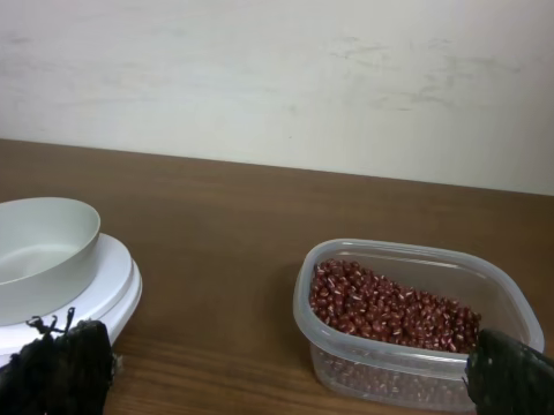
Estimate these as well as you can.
lateral offset of the bowl located at column 13, row 264 from the gripper fingers, in cm?
left by 24.1 centimeters
What is the remaining forward travel for the fingers to reach the bowl located at column 13, row 264, in cm?
19.3 centimeters
